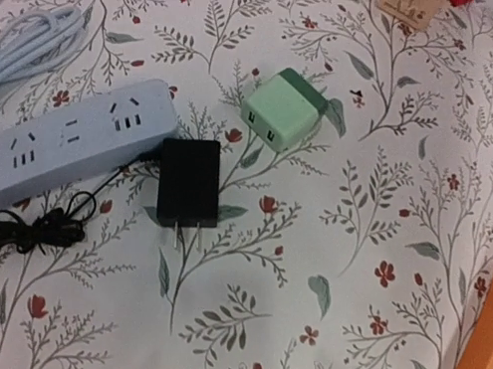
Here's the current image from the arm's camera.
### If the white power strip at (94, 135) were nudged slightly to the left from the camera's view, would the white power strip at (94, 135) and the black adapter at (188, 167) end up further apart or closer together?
further apart

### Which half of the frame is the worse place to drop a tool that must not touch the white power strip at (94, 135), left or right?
left

